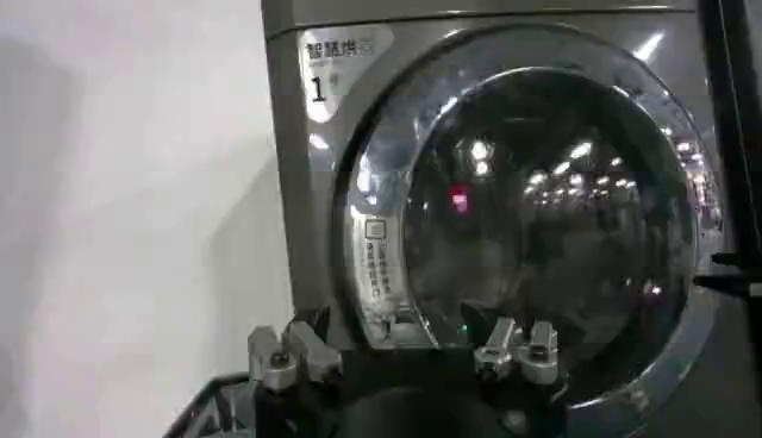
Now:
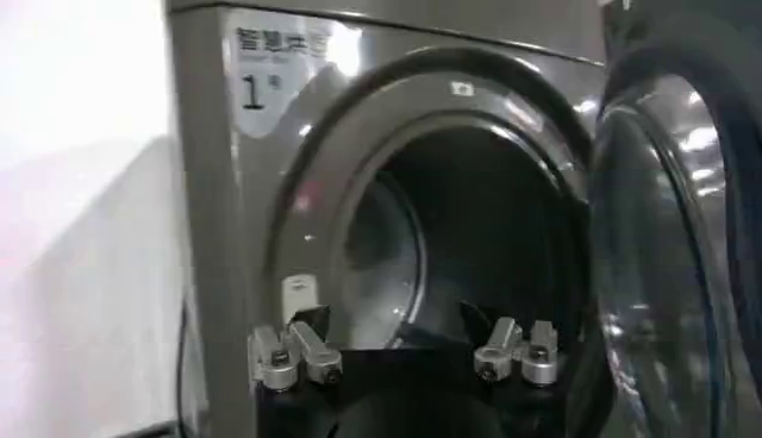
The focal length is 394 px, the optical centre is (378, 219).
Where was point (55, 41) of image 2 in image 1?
[221, 70]
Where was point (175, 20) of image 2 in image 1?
[270, 46]
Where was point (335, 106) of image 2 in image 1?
[383, 90]
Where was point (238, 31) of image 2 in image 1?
[307, 46]
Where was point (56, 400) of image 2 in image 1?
[230, 337]
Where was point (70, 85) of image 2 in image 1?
[231, 101]
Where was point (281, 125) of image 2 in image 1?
[340, 110]
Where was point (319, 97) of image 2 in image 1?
[369, 84]
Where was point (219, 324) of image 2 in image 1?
[302, 258]
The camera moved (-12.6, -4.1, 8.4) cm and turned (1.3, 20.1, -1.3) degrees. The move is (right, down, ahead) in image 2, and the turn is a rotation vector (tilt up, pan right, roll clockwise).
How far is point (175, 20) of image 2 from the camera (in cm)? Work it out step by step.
In image 1: (270, 46)
Lens distortion: small
Corrected for the turn = (270, 46) rotated by (-1.3, -20.1, 1.3) degrees = (105, 22)
Disparity in x = 105 - 175 = -70 px
Pixels from centre = 105 - 378 = -273 px
Depth = (focal length * move right - pixels from centre * move ahead) / disparity = (394 * (-12.6) - (-273) * 8.4) / (-70) = (-4964.4 - (-2293.2)) / (-70) = -2671.2 / (-70) = 38.2 cm
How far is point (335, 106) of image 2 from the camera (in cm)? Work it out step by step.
In image 1: (383, 90)
Lens distortion: small
Corrected for the turn = (383, 90) rotated by (-1.3, -20.1, 1.3) degrees = (243, 91)
Disparity in x = 243 - 335 = -92 px
Pixels from centre = 243 - 378 = -135 px
Depth = (focal length * move right - pixels from centre * move ahead) / disparity = (394 * (-12.6) - (-135) * 8.4) / (-92) = (-4964.4 - (-1134)) / (-92) = -3830.4 / (-92) = 41.6 cm
